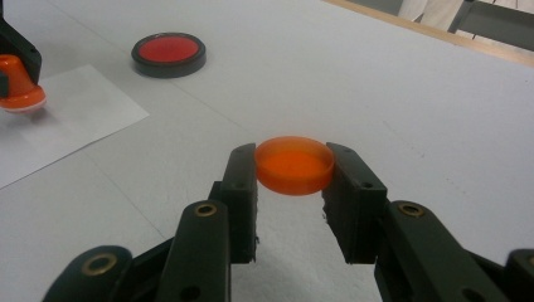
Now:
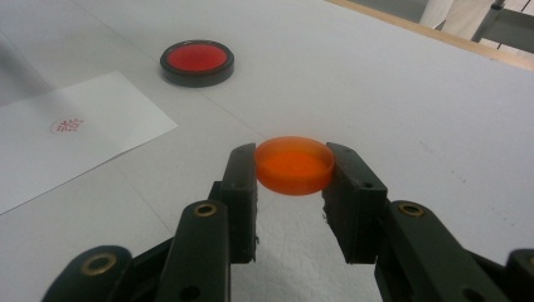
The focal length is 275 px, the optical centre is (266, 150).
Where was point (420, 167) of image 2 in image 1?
[382, 146]
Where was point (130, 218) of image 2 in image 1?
[100, 202]
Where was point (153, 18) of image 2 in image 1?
[125, 12]
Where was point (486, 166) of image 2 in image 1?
[444, 143]
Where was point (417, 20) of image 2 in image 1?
[395, 13]
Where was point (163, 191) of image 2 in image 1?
[133, 176]
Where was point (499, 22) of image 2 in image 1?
[472, 13]
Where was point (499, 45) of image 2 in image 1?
[474, 36]
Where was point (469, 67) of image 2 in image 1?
[433, 53]
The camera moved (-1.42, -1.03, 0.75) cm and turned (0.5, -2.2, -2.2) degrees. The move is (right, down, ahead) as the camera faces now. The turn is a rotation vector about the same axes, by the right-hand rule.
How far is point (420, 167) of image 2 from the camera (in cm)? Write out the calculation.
Match in image 1: (382, 146)
Lens distortion: small
With the camera's turn undone = (382, 146) rotated by (-0.5, 2.2, 2.2) degrees = (395, 153)
Shift in x = 395 − 420 = -25 px
Pixels from centre = 395 − 266 = 129 px
Depth = (focal length × move right − pixels from centre × move ahead) / shift = (275 × (-1.42) − 129 × 0.75) / (-25) = (-390.5 − 96.75) / (-25) = -487.25 / (-25) = 19.5 cm
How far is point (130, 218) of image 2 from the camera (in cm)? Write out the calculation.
Match in image 1: (100, 202)
Lens distortion: small
With the camera's turn undone = (100, 202) rotated by (-0.5, 2.2, 2.2) degrees = (112, 197)
Shift in y = 197 − 218 = -21 px
Pixels from centre = 197 − 150 = 47 px
Depth = (focal length × move down − pixels from centre × move ahead) / shift = (275 × (-1.03) − 47 × 0.75) / (-21) = (-283.25 − 35.25) / (-21) = -318.5 / (-21) = 15.2 cm
